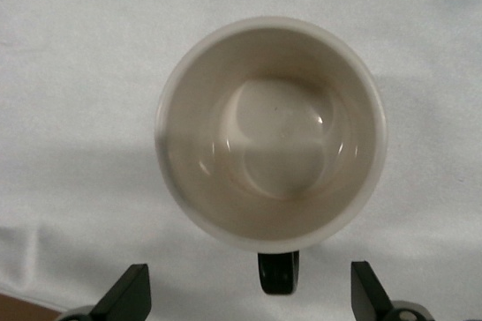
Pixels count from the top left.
To put the white cloth at (98, 11) at the image centre by sliding the object itself, should it move right or left? right
Imagine arms parked at each side of the frame. Which arm, right or left, would need to stretch more to reach the white cloth at (98, 11)? right
